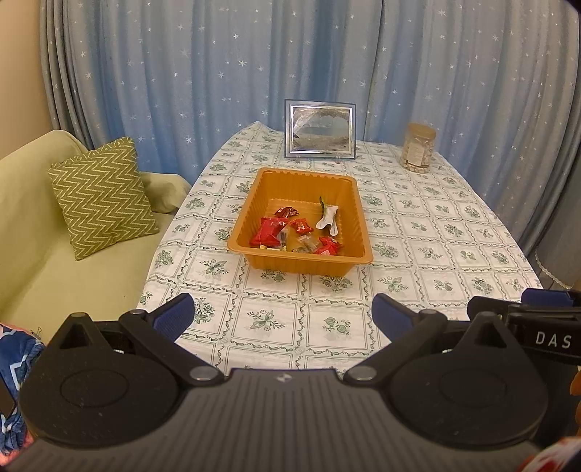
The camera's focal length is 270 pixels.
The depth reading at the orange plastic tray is 60.1 centimeters.
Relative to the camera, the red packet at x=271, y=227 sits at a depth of 44.9 centimeters.
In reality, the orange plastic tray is 21.4 centimeters wide.
